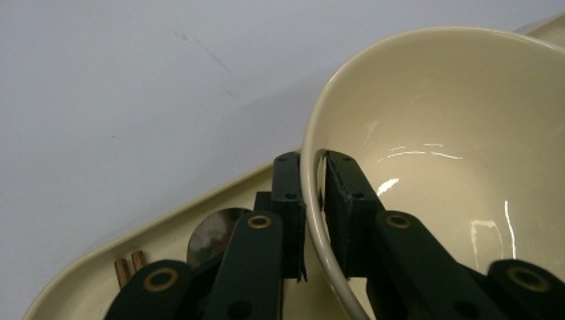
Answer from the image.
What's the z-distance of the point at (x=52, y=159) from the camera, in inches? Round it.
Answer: 6 inches.
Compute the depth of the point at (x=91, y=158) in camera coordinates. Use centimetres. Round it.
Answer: 15 centimetres.
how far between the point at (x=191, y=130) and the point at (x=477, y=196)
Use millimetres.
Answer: 140 millimetres.
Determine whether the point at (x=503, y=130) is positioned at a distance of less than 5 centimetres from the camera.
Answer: No.
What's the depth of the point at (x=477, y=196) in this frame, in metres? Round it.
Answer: 0.12 metres.
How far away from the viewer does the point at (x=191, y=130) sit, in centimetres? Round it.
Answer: 16 centimetres.
